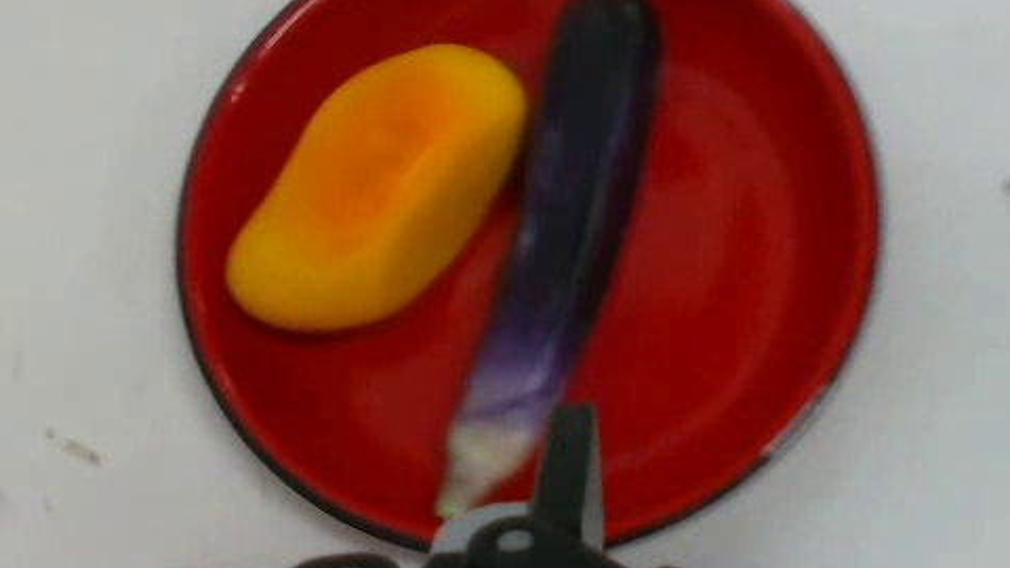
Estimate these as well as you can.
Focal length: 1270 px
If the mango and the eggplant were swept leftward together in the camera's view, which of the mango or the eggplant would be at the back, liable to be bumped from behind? the eggplant
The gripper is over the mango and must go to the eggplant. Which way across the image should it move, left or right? right
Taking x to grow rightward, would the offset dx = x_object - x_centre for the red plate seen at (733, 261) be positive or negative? positive
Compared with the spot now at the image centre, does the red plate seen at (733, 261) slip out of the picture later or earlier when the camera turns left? earlier
